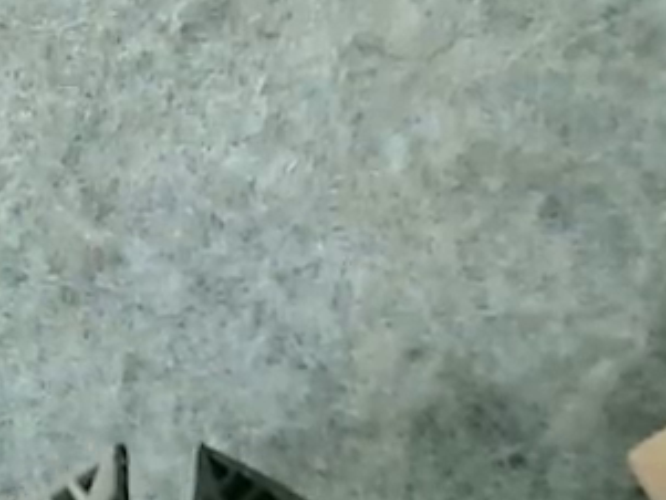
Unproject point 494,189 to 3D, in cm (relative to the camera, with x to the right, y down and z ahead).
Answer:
(2.5, -0.9, 16.1)

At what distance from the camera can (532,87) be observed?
0.539 feet

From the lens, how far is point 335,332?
0.159m

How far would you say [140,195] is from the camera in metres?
0.170

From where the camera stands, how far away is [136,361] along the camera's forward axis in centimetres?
16.3

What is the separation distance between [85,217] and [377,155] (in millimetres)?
51

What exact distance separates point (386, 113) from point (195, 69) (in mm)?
35

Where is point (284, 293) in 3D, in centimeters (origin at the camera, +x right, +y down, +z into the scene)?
(-0.8, 0.7, 16.2)

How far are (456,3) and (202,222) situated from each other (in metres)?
0.055

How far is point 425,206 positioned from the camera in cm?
16.2

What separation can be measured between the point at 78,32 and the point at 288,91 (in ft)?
0.136

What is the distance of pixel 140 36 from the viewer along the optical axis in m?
0.178

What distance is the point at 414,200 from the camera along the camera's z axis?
163 mm

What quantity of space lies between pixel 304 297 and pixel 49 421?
0.155ft

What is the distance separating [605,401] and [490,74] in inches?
2.13

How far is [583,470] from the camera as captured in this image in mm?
148

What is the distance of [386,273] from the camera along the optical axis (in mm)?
161

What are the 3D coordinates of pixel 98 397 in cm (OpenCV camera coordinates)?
(-3.9, 2.4, 16.2)
